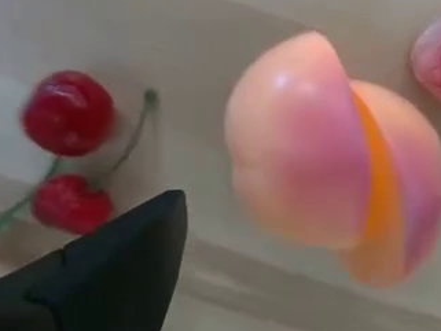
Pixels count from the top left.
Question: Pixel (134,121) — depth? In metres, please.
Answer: 0.145 m

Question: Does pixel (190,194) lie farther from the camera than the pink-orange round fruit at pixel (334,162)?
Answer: yes

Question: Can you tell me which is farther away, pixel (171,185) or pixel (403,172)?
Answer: pixel (171,185)

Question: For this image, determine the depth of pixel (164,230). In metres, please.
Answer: 0.094 m

